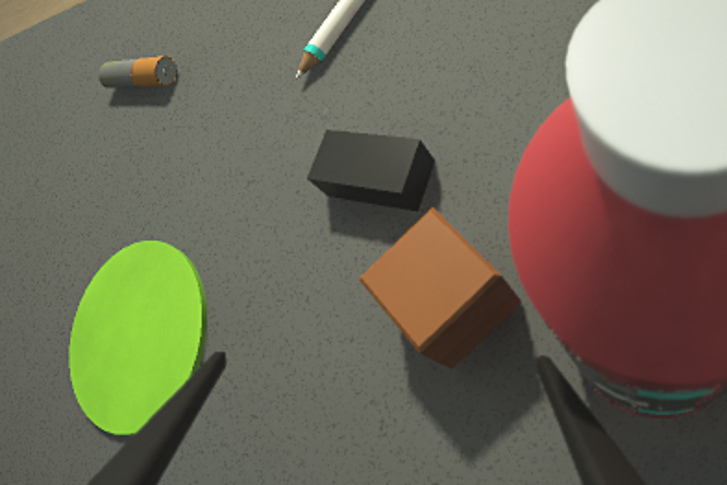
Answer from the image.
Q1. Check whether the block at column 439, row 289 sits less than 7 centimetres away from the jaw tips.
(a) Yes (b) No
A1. a

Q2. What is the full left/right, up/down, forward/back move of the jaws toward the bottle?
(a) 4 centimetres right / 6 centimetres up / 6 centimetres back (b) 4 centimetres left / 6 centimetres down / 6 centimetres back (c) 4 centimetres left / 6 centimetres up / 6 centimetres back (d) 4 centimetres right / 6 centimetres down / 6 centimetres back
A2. a

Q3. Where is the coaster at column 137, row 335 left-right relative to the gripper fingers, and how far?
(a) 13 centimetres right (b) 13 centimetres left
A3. b

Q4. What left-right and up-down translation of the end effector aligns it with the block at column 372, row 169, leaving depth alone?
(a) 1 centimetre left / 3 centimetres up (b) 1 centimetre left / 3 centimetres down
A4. a

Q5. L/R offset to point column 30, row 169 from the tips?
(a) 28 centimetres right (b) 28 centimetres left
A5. b

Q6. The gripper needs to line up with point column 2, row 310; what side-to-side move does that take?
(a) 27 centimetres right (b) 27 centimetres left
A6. b

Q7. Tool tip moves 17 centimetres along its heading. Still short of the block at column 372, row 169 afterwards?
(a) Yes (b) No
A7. b

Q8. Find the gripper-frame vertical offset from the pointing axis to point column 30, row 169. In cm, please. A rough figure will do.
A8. 1 centimetre up

